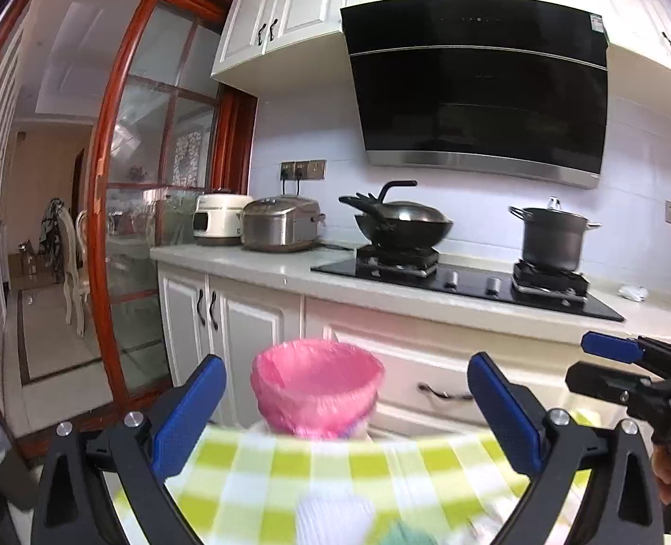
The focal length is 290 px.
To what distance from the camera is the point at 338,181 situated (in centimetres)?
126.1

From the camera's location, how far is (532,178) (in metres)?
0.868

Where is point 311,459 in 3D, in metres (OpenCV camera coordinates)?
(-0.038, 0.275, 0.369)

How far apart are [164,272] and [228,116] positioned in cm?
93.2

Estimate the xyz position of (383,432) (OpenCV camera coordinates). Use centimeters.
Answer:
(11.8, 40.7, 65.7)

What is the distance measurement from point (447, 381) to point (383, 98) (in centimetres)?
91.1

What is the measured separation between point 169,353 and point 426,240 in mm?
1146

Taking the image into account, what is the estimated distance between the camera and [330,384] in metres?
0.632

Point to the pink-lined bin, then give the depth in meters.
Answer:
[318, 385], 0.637 meters

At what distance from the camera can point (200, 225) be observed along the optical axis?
1.145m

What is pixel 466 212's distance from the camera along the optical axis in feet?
3.372

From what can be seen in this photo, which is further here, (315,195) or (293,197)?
(315,195)

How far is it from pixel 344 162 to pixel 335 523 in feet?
4.147

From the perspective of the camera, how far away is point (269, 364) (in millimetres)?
560

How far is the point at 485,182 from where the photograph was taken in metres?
0.973

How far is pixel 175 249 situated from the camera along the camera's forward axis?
1.069 metres

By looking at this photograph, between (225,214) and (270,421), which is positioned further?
(225,214)

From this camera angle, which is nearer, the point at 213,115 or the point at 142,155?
the point at 142,155
